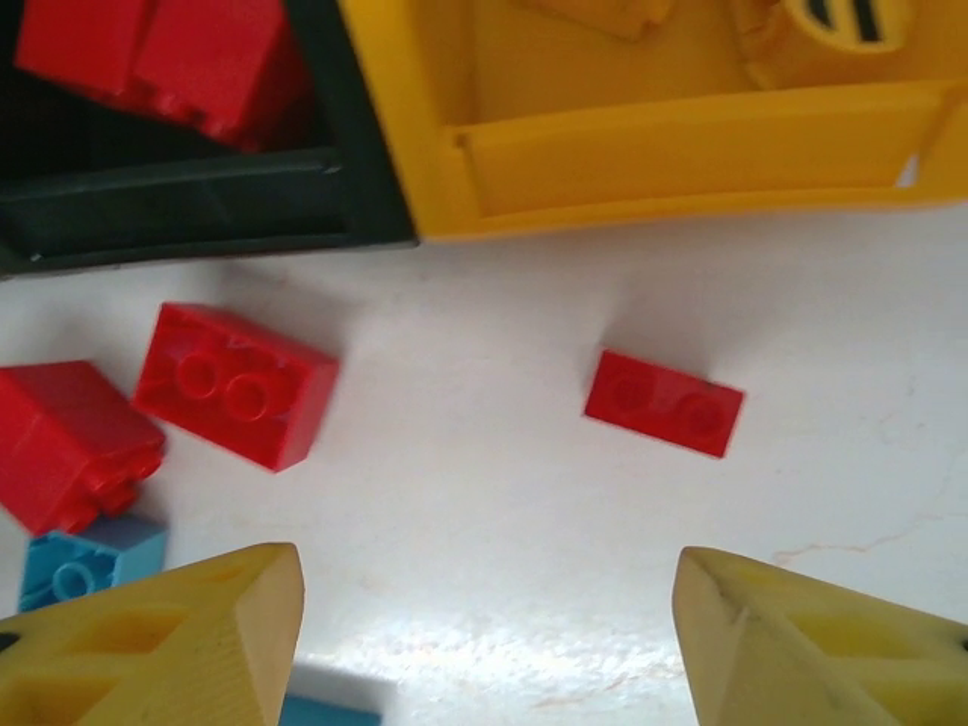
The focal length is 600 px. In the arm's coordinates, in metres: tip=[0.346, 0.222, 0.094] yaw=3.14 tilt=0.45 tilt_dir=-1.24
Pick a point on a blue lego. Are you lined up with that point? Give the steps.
Blue lego: at (83, 561)
Where the gripper would land: (531, 469)
Error right in the picture ≈ -0.133 m
Error up in the picture ≈ -0.029 m
Picture right, in the arm's axes = (cos(yaw), sin(yaw)) = (cos(3.14), sin(3.14)) = (-1.000, 0.002)
Picture up, in the arm's axes = (-sin(yaw), cos(yaw)) = (-0.002, -1.000)
Move = error right × picture right + error up × picture up = -0.133 × (-1.000, 0.002) + (-0.029) × (-0.002, -1.000) = (0.133, 0.029) m
Goal = tip + move = (0.346, 0.222) + (0.133, 0.029) = (0.479, 0.251) m
Length of the move = √(0.133² + 0.029²) = 0.136 m
Lined up (within 0.02 m)? 0.136 ≥ 0.02, so no
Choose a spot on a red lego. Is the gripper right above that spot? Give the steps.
Red lego: at (664, 403)
Where the gripper would land: (531, 469)
Error right in the picture ≈ 0.031 m
Error up in the picture ≈ 0.023 m
Picture right, in the arm's axes = (cos(yaw), sin(yaw)) = (cos(3.14), sin(3.14)) = (-1.000, 0.002)
Picture up, in the arm's axes = (-sin(yaw), cos(yaw)) = (-0.002, -1.000)
Move = error right × picture right + error up × picture up = 0.031 × (-1.000, 0.002) + 0.023 × (-0.002, -1.000) = (-0.031, -0.023) m
Goal = tip + move = (0.346, 0.222) + (-0.031, -0.023) = (0.315, 0.199) m
Length of the move = √((-0.031)² + (-0.023)²) = 0.039 m
Lined up (within 0.02 m)? 0.039 ≥ 0.02, so no
